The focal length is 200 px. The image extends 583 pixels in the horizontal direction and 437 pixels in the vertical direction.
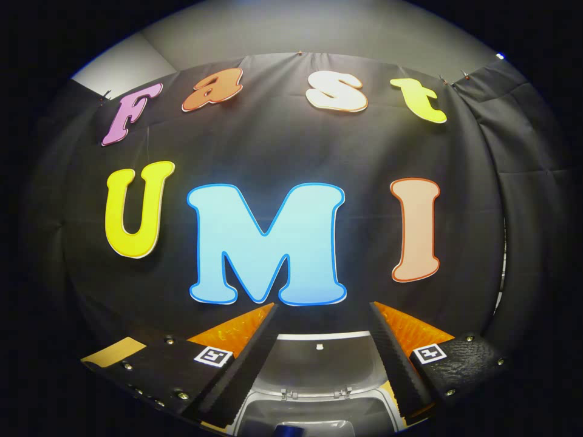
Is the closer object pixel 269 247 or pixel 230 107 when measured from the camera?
pixel 269 247

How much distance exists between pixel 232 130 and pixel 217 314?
507 mm

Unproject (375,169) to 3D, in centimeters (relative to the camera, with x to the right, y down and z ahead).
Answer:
(19.2, -13.3, 41.2)

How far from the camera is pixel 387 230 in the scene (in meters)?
0.397

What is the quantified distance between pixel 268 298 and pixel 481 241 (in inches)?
24.83

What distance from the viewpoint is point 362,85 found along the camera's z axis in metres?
0.455

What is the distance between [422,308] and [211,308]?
21.29 inches

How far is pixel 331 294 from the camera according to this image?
0.374 m

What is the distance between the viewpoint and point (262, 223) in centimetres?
40.0

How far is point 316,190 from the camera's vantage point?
40.5cm

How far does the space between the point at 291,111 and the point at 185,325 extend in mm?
699

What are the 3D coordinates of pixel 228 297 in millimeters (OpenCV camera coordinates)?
(-146, 193, 383)

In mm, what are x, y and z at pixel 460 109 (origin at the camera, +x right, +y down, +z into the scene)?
(635, -517, 426)

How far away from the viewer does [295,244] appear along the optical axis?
38.8 centimetres

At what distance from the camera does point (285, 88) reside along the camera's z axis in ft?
1.497

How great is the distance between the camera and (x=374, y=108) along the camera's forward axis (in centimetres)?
43.8

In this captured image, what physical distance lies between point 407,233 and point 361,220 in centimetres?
12.5

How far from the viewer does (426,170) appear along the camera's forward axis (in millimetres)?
410

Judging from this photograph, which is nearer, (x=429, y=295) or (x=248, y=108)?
(x=429, y=295)

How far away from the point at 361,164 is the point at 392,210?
143mm
